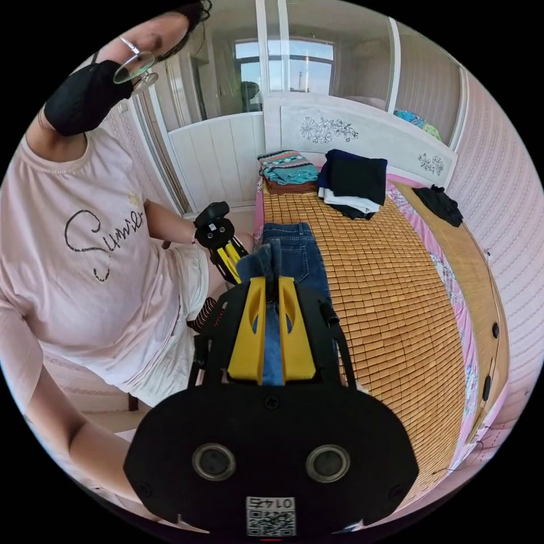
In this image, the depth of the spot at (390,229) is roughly 66.2 cm.
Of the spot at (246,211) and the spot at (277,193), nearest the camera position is the spot at (277,193).
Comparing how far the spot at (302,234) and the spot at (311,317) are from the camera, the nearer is the spot at (311,317).
